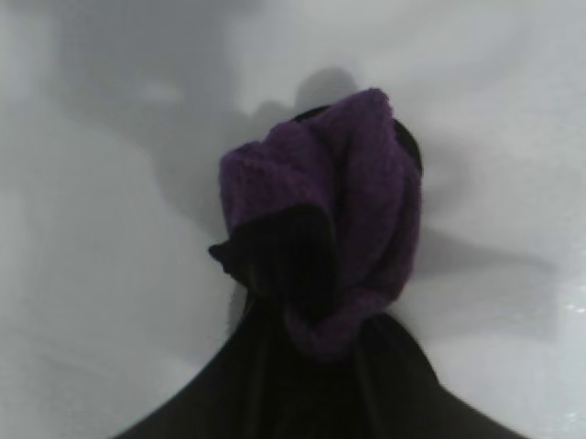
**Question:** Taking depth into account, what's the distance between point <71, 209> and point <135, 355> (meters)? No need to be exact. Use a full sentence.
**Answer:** The estimated distance from point <135, 355> to point <71, 209> is 0.05m.

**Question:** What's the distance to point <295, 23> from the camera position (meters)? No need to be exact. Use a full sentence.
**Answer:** From the viewpoint of this photo, point <295, 23> is 0.13m away.

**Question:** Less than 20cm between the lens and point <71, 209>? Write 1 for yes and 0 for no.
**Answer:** 1

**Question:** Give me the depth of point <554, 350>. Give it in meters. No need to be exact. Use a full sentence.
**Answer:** Point <554, 350> lies at roughly 0.13m from the camera.

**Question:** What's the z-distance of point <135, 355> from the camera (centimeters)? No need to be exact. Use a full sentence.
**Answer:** Looking through the camera, point <135, 355> is about 15cm away.

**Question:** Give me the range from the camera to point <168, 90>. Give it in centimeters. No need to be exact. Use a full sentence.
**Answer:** The distance between the lens and point <168, 90> is 14cm.

